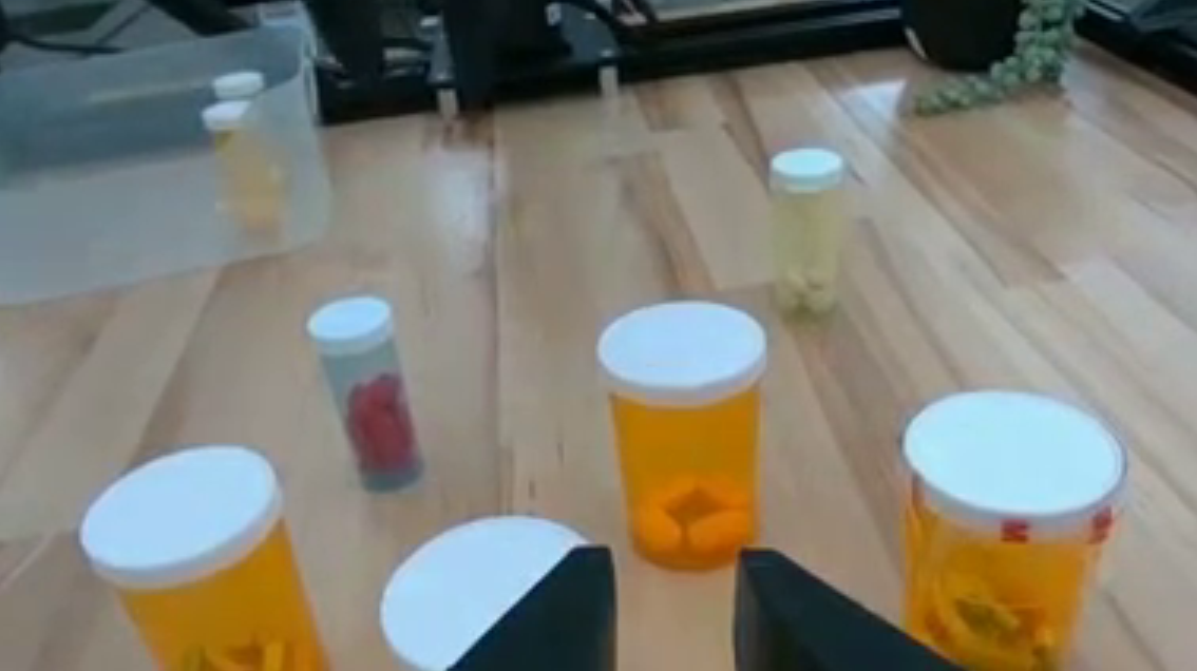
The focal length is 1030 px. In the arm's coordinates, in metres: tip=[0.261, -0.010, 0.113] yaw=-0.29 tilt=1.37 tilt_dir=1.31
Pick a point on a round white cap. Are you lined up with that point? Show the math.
Round white cap: pixel (463, 577)
Spot straight below the gripper: below the picture
Error right in the picture ≈ -0.042 m
Error up in the picture ≈ 0.073 m
Picture right, in the arm's axes = (cos(yaw), sin(yaw)) = (cos(-0.29), sin(-0.29)) = (0.958, -0.286)
Picture up, in the arm's axes = (-sin(yaw), cos(yaw)) = (0.286, 0.958)
Move = error right × picture right + error up × picture up = -0.042 × (0.958, -0.286) + 0.073 × (0.286, 0.958) = (-0.019, 0.082) m
Target = tip + move = (0.261, -0.010) + (-0.019, 0.082) = (0.242, 0.072) m
Distance to move = √((-0.019)² + 0.082²) = 0.084 m
Lined up (within 0.02 m)? 0.084 ≥ 0.02, so no
